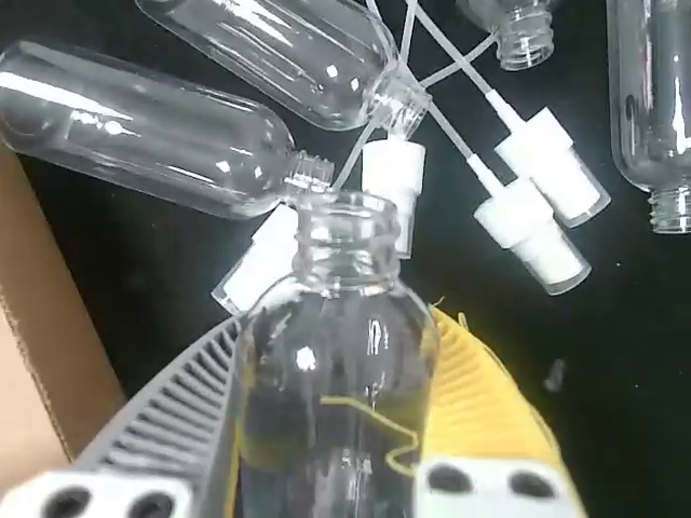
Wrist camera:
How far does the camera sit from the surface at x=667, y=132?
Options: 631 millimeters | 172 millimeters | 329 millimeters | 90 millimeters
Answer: 172 millimeters
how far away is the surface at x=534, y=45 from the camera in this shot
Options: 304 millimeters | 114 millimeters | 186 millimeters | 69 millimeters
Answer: 186 millimeters
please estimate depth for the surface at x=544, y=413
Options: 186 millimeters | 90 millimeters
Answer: 186 millimeters
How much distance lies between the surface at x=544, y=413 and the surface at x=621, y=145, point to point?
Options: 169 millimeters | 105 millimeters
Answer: 105 millimeters
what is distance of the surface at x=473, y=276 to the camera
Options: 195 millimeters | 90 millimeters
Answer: 195 millimeters
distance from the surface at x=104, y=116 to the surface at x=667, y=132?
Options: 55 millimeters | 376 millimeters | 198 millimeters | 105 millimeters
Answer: 198 millimeters
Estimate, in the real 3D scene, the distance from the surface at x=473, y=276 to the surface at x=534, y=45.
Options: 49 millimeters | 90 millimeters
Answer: 90 millimeters
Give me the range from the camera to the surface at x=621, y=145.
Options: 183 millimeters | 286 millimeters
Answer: 183 millimeters
